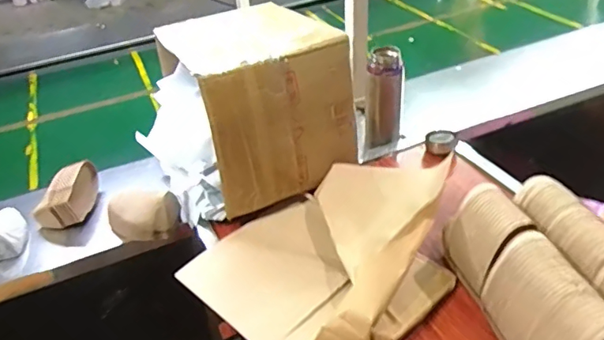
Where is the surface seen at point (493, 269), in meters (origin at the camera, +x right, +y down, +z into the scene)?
(0.260, 0.135, 0.724)

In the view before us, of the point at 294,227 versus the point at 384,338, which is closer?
the point at 384,338

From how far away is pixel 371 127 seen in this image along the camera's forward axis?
1.142 meters

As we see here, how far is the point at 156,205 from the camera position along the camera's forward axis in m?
0.954

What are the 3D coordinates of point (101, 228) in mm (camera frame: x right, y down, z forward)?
(-403, 116, 1006)

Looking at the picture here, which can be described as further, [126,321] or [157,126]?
[126,321]

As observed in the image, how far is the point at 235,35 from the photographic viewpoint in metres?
0.968

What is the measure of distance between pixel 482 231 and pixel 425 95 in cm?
78.9

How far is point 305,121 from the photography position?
3.017ft

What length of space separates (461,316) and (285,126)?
0.412m

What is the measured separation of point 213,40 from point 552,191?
2.068ft

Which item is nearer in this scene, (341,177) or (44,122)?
(341,177)

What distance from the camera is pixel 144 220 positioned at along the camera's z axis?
0.964 meters

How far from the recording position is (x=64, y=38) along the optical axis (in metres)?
1.744

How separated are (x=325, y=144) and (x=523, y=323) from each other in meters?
0.443

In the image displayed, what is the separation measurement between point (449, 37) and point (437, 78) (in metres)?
0.394

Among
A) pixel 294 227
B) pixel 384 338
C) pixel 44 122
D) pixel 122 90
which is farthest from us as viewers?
pixel 122 90

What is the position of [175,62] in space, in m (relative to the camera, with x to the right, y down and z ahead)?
(-0.272, -0.230, 1.071)

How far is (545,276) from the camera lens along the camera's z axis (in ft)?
2.112

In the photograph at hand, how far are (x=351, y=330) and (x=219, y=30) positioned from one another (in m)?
0.613

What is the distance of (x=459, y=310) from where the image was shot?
79.6cm

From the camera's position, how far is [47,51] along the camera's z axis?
1680 millimetres

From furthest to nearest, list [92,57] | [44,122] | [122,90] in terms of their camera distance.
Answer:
[92,57]
[122,90]
[44,122]
